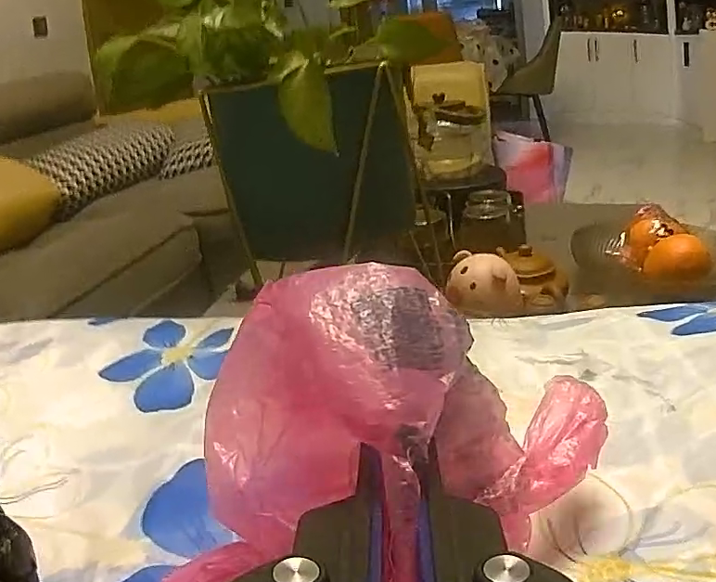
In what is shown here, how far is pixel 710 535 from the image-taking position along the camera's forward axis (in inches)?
5.61

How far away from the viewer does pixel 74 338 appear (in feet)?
1.14

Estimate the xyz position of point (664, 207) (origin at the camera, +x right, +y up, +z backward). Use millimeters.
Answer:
(1304, 374, -2196)

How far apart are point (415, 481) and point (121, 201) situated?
1738mm

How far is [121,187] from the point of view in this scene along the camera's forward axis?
1815 mm

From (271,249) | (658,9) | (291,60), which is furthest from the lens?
(658,9)

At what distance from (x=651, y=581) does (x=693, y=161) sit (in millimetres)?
3448

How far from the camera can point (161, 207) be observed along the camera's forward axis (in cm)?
150.1

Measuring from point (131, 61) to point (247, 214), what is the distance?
165 mm

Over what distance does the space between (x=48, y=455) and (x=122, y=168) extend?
70.97 inches

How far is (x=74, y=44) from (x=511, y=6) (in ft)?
11.17

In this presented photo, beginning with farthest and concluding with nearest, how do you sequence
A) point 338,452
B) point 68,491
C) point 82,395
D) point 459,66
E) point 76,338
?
point 459,66
point 76,338
point 82,395
point 68,491
point 338,452

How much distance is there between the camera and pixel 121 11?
261.3 centimetres

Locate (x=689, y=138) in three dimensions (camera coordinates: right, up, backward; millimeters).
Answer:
(2336, 1122, -3505)

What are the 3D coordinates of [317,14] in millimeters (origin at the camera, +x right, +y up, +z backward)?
(-379, 2401, -4581)

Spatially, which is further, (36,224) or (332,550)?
(36,224)

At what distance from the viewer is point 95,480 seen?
21.8cm

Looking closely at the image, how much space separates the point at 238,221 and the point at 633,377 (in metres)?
0.36

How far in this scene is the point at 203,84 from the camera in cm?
41.4

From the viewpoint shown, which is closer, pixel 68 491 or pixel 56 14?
pixel 68 491

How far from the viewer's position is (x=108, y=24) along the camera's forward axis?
252.8 cm

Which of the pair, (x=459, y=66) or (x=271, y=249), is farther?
(x=459, y=66)

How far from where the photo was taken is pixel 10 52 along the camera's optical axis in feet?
6.17
